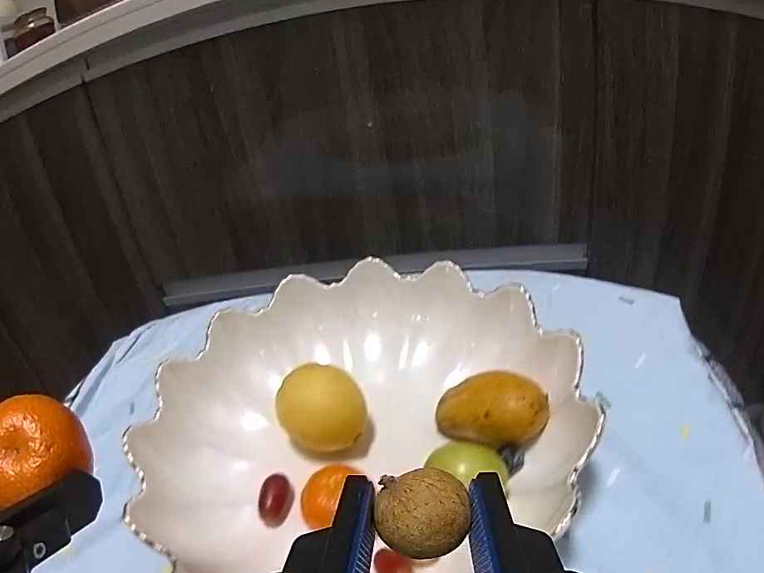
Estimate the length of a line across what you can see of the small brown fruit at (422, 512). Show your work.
True span ~ 2.1 cm
Edge pixels: (422, 468), (422, 559)
Span in the image = 559 - 468 = 91 px
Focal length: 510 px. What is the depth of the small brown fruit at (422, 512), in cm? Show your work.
Distance from the camera = focal length * true span / span in the image = 510 * 2.1 / 91 = 11.8 cm
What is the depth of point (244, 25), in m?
0.440
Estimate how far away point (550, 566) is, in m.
0.086
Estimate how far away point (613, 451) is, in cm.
31.4
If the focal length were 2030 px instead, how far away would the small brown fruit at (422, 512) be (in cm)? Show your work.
Distance from the camera = focal length * true span / span in the image = 2030 * 2.1 / 91 = 46.8 cm
